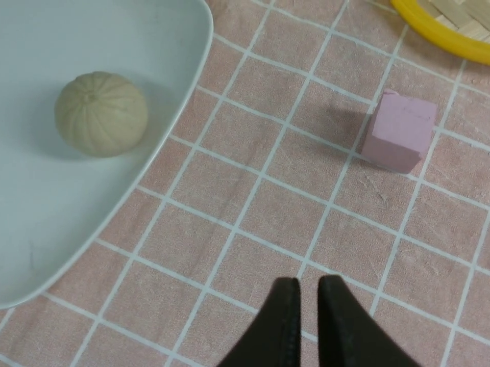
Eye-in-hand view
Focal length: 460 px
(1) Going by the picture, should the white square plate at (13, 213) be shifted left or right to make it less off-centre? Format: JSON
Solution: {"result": "right"}
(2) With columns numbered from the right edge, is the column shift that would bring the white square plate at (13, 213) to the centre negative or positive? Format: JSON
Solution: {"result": "negative"}
